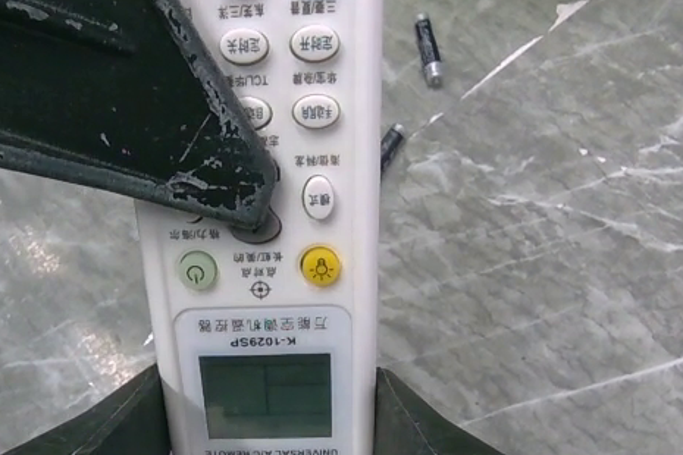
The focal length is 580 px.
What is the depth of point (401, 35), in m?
0.345
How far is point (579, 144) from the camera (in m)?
0.325
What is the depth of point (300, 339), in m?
0.123
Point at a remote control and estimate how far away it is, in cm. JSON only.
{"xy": [266, 313], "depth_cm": 12.1}
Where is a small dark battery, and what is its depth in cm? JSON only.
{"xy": [432, 66], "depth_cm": 33.3}
